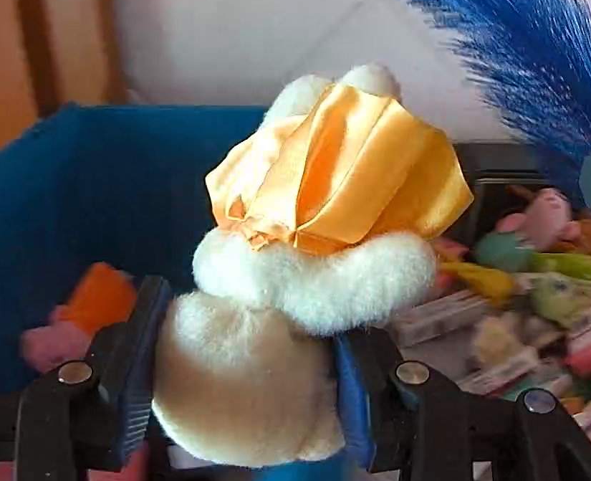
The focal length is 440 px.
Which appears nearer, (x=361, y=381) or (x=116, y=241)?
(x=361, y=381)

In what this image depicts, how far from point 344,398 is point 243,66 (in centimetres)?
71.3

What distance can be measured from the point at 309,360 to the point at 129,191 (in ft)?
1.84

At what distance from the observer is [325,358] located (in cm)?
10.3

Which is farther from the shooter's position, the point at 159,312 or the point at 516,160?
the point at 516,160

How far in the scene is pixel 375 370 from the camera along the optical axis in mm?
90

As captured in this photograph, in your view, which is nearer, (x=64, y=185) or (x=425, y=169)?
(x=425, y=169)

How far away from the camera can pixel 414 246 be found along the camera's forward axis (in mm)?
99

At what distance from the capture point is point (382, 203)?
10.0 centimetres

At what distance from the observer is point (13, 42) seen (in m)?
0.52

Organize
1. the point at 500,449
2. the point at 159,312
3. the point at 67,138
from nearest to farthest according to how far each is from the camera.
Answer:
the point at 500,449
the point at 159,312
the point at 67,138

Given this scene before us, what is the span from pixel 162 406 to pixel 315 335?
1.55 inches

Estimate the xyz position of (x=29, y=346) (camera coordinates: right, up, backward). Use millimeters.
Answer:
(-310, -140, -449)

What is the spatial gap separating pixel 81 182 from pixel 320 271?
0.54 metres

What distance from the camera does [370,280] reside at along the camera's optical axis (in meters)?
0.10

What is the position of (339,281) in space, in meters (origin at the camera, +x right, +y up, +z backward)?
(0.010, -0.009, -0.098)

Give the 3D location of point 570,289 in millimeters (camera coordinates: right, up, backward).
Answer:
(388, -83, -532)

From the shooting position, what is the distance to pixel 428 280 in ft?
0.33

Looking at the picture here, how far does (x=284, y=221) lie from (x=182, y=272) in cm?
58.5

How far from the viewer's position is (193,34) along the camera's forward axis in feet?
2.25

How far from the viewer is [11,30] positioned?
50.7cm

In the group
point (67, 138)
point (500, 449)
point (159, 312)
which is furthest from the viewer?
point (67, 138)

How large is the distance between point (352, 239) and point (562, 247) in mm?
655
